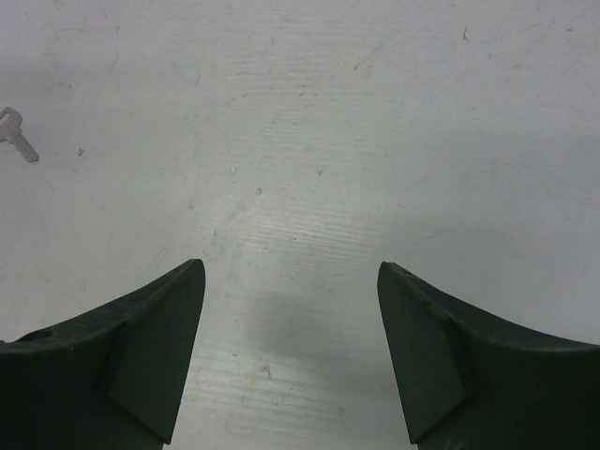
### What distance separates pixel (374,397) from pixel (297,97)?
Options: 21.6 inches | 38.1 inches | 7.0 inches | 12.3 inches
7.0 inches

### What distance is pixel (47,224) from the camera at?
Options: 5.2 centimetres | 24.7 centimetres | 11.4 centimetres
24.7 centimetres

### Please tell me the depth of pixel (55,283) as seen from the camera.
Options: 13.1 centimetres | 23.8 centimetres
23.8 centimetres

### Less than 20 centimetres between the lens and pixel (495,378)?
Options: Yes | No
Yes

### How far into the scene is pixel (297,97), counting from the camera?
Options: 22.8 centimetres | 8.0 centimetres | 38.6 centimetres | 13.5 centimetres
22.8 centimetres

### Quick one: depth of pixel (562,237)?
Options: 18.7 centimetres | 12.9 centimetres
18.7 centimetres

